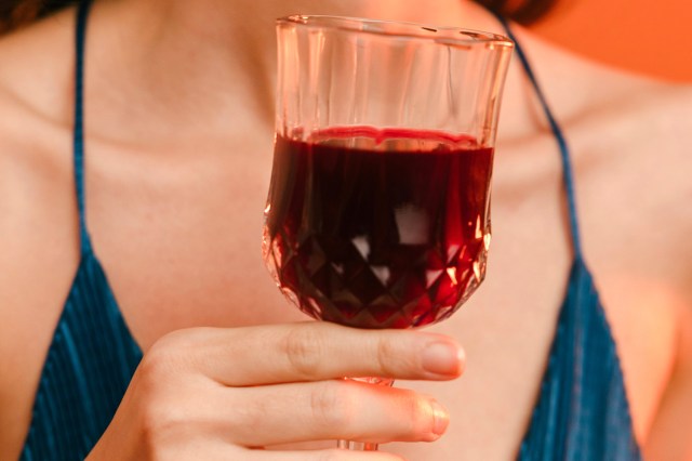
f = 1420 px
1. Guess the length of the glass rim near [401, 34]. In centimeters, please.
7.0 cm
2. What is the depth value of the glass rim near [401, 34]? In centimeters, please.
39.2 cm
